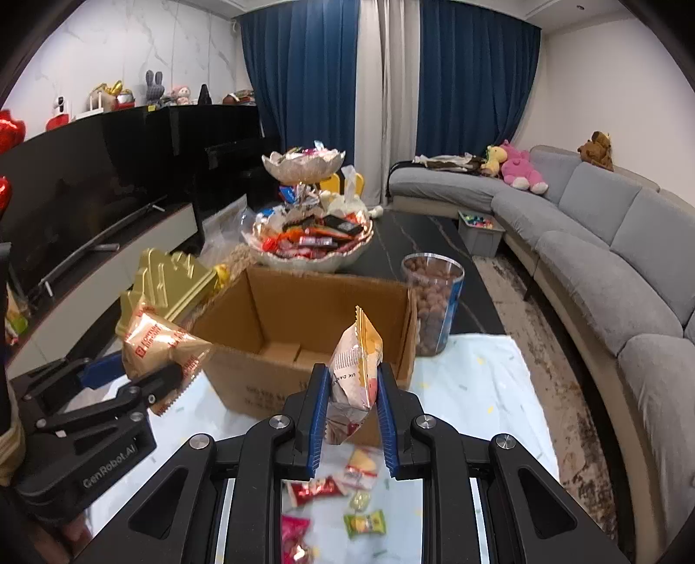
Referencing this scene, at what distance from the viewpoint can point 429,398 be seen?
14.00 inches

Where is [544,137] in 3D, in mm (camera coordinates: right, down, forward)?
(1999, -1670, 1850)

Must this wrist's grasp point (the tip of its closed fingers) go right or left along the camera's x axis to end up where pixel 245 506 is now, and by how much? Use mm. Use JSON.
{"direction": "left", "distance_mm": 24}

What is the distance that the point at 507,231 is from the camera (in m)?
1.429

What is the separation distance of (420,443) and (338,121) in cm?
263.2

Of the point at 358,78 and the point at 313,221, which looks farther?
the point at 358,78

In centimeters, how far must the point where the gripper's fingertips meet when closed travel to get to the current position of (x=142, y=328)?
14.2

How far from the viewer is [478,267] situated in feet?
4.925

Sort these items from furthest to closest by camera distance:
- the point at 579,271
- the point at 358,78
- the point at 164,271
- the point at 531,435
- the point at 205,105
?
the point at 358,78 > the point at 205,105 > the point at 579,271 > the point at 164,271 > the point at 531,435

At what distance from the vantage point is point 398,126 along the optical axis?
2150 millimetres

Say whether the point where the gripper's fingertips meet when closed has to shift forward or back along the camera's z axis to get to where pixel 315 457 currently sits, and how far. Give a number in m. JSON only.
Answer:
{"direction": "back", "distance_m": 0.063}

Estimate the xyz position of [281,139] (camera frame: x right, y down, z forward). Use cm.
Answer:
(-70.2, -159.3, 228.1)

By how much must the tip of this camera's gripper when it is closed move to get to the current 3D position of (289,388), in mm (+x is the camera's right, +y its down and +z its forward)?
(-60, 50, 113)

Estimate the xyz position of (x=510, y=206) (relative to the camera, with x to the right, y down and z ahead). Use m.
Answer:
(0.950, -0.553, 1.329)

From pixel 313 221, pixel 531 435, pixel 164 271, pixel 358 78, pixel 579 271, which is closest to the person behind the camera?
pixel 531 435

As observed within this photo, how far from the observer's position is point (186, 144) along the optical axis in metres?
1.408

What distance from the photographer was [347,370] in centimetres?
11.1

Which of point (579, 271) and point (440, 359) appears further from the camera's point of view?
point (579, 271)

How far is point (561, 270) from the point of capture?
81.8cm

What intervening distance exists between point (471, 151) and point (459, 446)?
2.821m

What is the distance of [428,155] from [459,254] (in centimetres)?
200.6

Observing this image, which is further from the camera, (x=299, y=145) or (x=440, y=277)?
(x=299, y=145)

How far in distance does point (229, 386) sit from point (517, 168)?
95.29 inches

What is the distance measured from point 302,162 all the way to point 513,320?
43.82 inches

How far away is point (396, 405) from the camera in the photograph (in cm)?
8.3

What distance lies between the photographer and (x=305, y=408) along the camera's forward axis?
8.1 centimetres

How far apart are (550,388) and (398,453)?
42.03 inches
